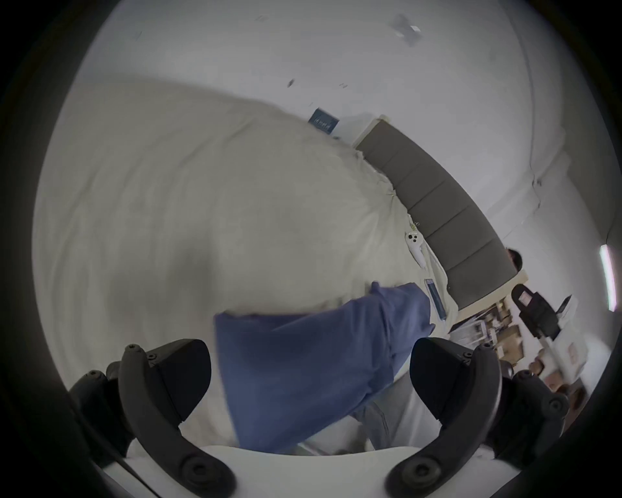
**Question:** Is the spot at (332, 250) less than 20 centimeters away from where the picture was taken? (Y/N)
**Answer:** N

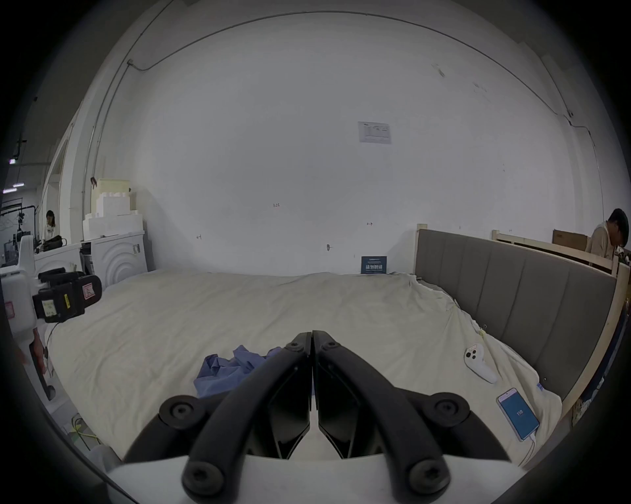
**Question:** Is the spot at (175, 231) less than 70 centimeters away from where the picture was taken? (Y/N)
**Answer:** N

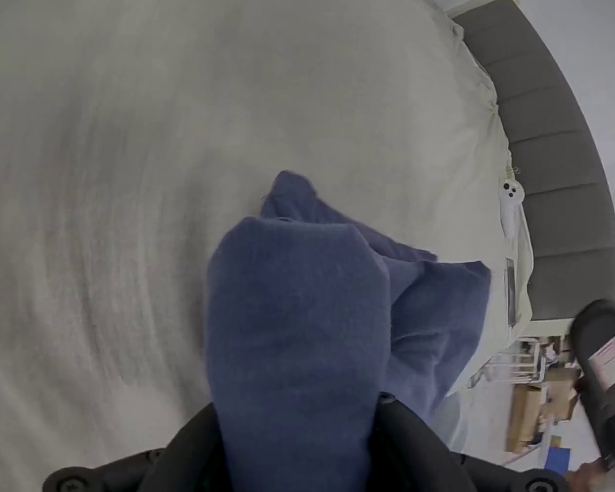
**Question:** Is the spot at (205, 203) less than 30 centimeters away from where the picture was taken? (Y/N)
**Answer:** Y

